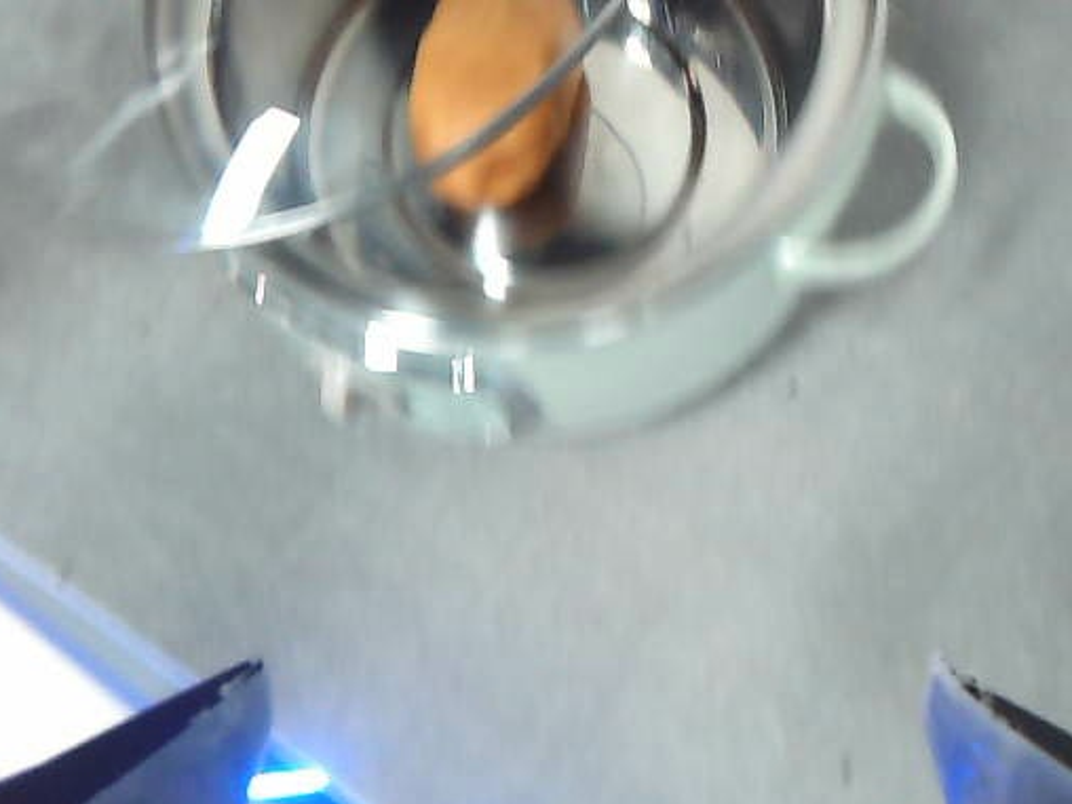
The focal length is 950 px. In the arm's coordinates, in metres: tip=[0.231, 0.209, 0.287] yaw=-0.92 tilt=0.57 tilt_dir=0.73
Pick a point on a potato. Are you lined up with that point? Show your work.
Potato: at (486, 51)
Going straight down, the gripper lands at: (643, 690)
Gap right in the image ≈ -0.057 m
Gap up in the image ≈ 0.223 m
Image right, in the arm's axes = (cos(yaw), sin(yaw)) = (cos(-0.92), sin(-0.92)) = (0.606, -0.796)
Image up, in the arm's axes = (-sin(yaw), cos(yaw)) = (0.796, 0.606)
Move = gap right × image right + gap up × image up = -0.057 × (0.606, -0.796) + 0.223 × (0.796, 0.606) = (0.143, 0.181) m
Goal = tip + move = (0.231, 0.209) + (0.143, 0.181) = (0.374, 0.390) m
Distance to move = √(0.143² + 0.181²) = 0.231 m
Lined up (within 0.02 m)? 0.231 ≥ 0.02, so no
